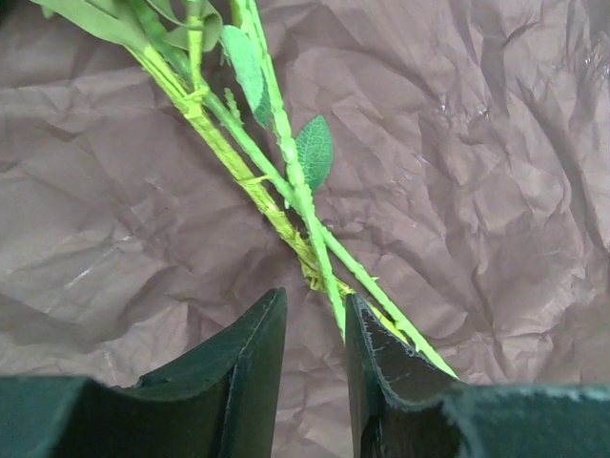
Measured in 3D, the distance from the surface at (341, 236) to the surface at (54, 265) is 11.5 centimetres.
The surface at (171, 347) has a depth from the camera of 18.2 centimetres.
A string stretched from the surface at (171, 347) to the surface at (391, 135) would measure 13.3 centimetres.
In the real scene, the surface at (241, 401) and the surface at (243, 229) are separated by 10.6 centimetres, point to point.
